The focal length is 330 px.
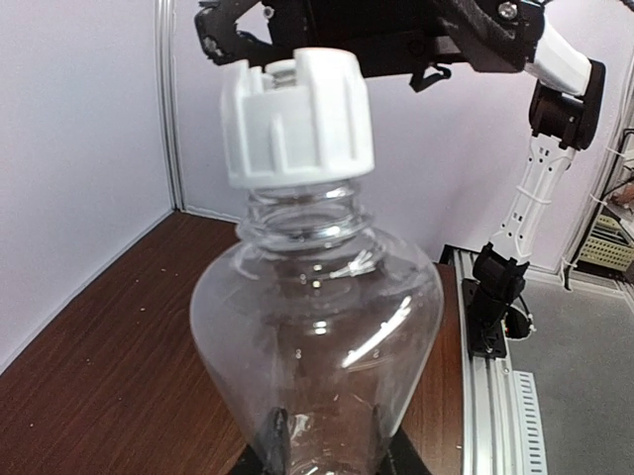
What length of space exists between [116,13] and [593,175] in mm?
1056

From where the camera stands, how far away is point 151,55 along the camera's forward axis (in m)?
0.615

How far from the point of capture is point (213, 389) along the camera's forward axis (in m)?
0.415

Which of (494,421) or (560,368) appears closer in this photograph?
(494,421)

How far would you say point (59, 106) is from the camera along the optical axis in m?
0.427

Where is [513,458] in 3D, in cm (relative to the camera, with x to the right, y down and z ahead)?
(24.9, 28.0, 33.3)

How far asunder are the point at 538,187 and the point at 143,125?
795 millimetres

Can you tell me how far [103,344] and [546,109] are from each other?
0.752 m

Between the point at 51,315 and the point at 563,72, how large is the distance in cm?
86.0

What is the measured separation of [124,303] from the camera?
1.727ft

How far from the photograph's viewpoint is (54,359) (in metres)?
0.399

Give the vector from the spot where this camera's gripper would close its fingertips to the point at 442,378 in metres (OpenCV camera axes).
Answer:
(0.173, 0.143, 0.359)

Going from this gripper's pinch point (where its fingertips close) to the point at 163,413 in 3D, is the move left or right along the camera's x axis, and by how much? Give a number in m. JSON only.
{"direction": "left", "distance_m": 0.216}

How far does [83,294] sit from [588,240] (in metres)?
1.213

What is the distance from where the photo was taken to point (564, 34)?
43.0cm

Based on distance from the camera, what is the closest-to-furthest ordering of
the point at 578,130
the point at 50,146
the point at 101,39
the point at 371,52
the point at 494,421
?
the point at 371,52
the point at 578,130
the point at 494,421
the point at 50,146
the point at 101,39

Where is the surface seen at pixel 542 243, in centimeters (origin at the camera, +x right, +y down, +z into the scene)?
(50.2, -0.8, 66.1)

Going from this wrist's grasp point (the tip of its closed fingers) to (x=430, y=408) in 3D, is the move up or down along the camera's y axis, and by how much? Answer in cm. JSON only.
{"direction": "down", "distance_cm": 16.9}

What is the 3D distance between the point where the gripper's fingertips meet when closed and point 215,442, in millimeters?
346

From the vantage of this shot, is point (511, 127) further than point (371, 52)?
Yes

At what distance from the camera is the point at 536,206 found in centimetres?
40.6

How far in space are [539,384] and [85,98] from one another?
950 millimetres

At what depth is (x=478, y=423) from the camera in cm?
38.3

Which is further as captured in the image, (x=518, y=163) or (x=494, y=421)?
(x=518, y=163)

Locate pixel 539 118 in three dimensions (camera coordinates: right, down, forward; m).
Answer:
(0.295, -0.179, 0.372)

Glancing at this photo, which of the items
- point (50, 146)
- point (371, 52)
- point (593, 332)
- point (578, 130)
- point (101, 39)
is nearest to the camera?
point (371, 52)

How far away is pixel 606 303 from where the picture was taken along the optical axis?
60.0cm
